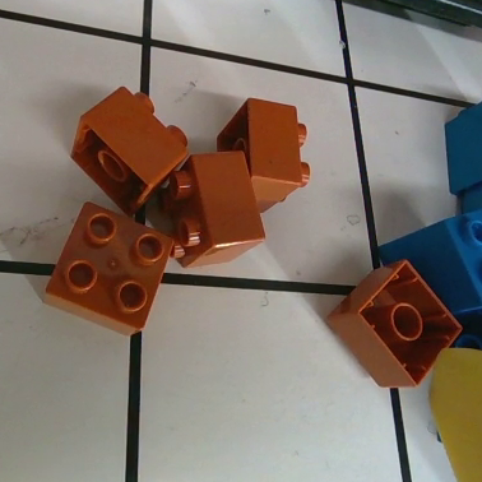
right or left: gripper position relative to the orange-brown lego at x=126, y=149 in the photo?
right
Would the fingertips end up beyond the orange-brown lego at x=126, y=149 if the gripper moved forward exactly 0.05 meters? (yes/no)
no
